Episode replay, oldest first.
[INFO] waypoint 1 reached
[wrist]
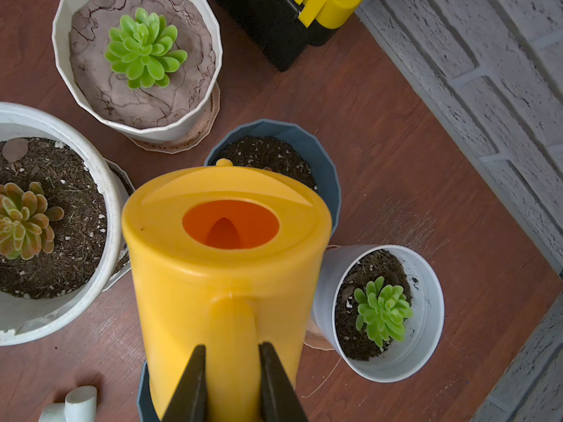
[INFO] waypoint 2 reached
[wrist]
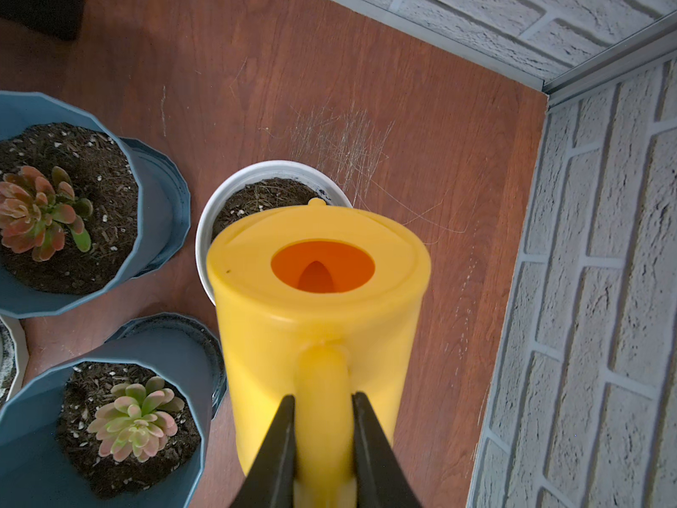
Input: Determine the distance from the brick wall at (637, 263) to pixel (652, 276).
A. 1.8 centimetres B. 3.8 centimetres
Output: A.
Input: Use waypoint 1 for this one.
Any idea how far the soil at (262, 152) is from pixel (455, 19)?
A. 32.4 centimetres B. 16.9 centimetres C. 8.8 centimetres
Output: A.
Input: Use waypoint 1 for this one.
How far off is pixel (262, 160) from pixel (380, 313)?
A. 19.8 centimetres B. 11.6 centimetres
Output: A.
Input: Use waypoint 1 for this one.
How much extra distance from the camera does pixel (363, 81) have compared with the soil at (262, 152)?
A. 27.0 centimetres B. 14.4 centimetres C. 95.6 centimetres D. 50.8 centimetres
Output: B.
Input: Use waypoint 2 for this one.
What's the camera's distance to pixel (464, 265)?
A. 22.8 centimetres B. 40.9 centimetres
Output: B.
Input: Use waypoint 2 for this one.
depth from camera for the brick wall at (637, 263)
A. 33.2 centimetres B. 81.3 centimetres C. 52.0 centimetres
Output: A.
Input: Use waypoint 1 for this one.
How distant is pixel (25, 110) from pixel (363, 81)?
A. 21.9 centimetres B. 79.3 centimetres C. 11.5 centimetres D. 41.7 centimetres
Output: D.
